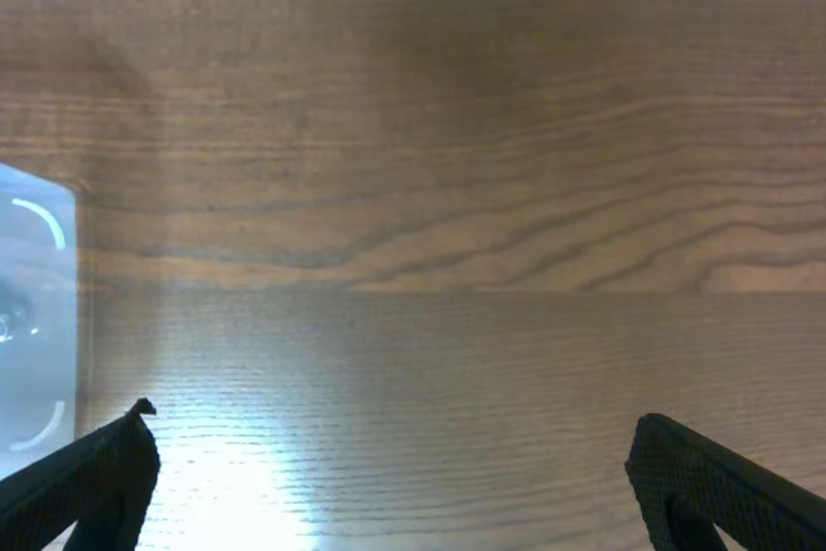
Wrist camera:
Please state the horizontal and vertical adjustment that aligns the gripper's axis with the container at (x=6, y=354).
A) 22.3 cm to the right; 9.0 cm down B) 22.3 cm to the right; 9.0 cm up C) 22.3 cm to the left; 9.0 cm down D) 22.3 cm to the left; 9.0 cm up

C

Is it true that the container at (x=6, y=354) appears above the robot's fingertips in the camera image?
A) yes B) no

A

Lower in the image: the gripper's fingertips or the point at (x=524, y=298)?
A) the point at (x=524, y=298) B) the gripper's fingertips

B

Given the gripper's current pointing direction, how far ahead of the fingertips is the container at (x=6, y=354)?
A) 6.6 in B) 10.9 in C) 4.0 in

A

